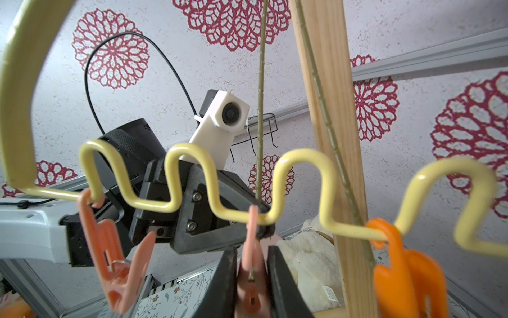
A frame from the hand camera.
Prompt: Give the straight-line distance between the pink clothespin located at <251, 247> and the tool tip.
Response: 0.018 metres

